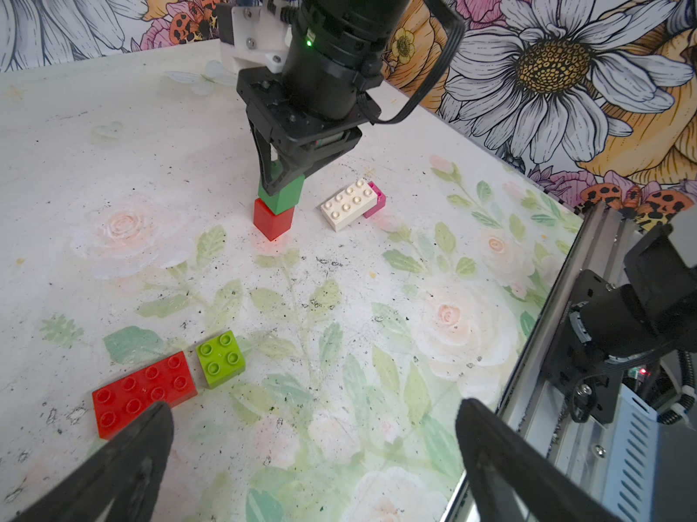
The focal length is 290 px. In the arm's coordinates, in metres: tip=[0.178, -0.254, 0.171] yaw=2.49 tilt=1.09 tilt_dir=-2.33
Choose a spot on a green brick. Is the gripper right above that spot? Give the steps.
Green brick: at (284, 198)
Going straight down, the gripper lands at: (278, 450)
Offset right in the image ≈ -0.013 m (as if seen from straight overhead; perspective puts the point's pixel right of the landing spot)
Offset up in the image ≈ 0.197 m
Image right, in the arm's axes = (cos(yaw), sin(yaw)) = (cos(2.49), sin(2.49)) = (-0.795, 0.606)
Image up, in the arm's axes = (-sin(yaw), cos(yaw)) = (-0.606, -0.795)
Move = offset right × image right + offset up × image up = -0.013 × (-0.795, 0.606) + 0.197 × (-0.606, -0.795) = (-0.109, -0.164) m
New position = tip + move = (0.178, -0.254) + (-0.109, -0.164) = (0.069, -0.418) m
Distance to move = √((-0.109)² + (-0.164)²) = 0.197 m
Lined up (within 0.02 m)? 0.197 ≥ 0.02, so no
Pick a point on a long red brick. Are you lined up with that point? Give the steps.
Long red brick: at (142, 391)
Going straight down, the gripper lands at: (278, 450)
Offset right in the image ≈ -0.102 m
Offset up in the image ≈ 0.033 m
Image right, in the arm's axes = (cos(yaw), sin(yaw)) = (cos(2.49), sin(2.49)) = (-0.795, 0.606)
Image up, in the arm's axes = (-sin(yaw), cos(yaw)) = (-0.606, -0.795)
Move = offset right × image right + offset up × image up = -0.102 × (-0.795, 0.606) + 0.033 × (-0.606, -0.795) = (0.061, -0.088) m
New position = tip + move = (0.178, -0.254) + (0.061, -0.088) = (0.239, -0.342) m
Distance to move = √(0.061² + (-0.088)²) = 0.107 m
Lined up (within 0.02 m)? 0.107 ≥ 0.02, so no
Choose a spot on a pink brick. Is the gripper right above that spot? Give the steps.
Pink brick: at (375, 203)
Going straight down, the gripper lands at: (278, 450)
Offset right in the image ≈ 0.100 m
Offset up in the image ≈ 0.241 m
Image right, in the arm's axes = (cos(yaw), sin(yaw)) = (cos(2.49), sin(2.49)) = (-0.795, 0.606)
Image up, in the arm's axes = (-sin(yaw), cos(yaw)) = (-0.606, -0.795)
Move = offset right × image right + offset up × image up = 0.100 × (-0.795, 0.606) + 0.241 × (-0.606, -0.795) = (-0.226, -0.131) m
New position = tip + move = (0.178, -0.254) + (-0.226, -0.131) = (-0.048, -0.385) m
Distance to move = √((-0.226)² + (-0.131)²) = 0.261 m
Lined up (within 0.02 m)? 0.261 ≥ 0.02, so no
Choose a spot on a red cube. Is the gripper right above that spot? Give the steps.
Red cube: at (271, 221)
Going straight down, the gripper lands at: (278, 450)
Offset right in the image ≈ -0.024 m
Offset up in the image ≈ 0.191 m
Image right, in the arm's axes = (cos(yaw), sin(yaw)) = (cos(2.49), sin(2.49)) = (-0.795, 0.606)
Image up, in the arm's axes = (-sin(yaw), cos(yaw)) = (-0.606, -0.795)
Move = offset right × image right + offset up × image up = -0.024 × (-0.795, 0.606) + 0.191 × (-0.606, -0.795) = (-0.097, -0.166) m
New position = tip + move = (0.178, -0.254) + (-0.097, -0.166) = (0.081, -0.420) m
Distance to move = √((-0.097)² + (-0.166)²) = 0.192 m
Lined up (within 0.02 m)? 0.192 ≥ 0.02, so no
